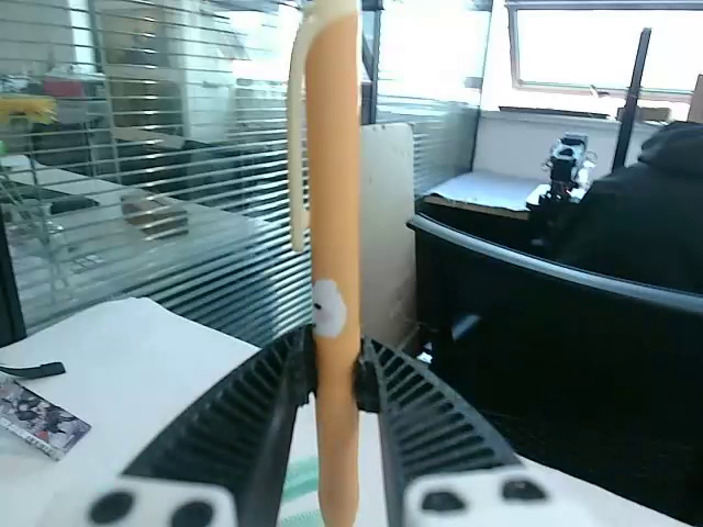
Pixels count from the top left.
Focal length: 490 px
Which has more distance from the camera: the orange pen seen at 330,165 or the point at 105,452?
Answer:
The point at 105,452
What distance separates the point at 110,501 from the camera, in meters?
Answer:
0.070 m
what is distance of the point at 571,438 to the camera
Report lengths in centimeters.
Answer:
69.9 cm
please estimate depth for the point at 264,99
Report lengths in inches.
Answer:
39.1 in
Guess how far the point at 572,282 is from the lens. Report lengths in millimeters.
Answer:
572 mm
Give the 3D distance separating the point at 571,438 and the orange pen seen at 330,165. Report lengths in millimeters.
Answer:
721 mm
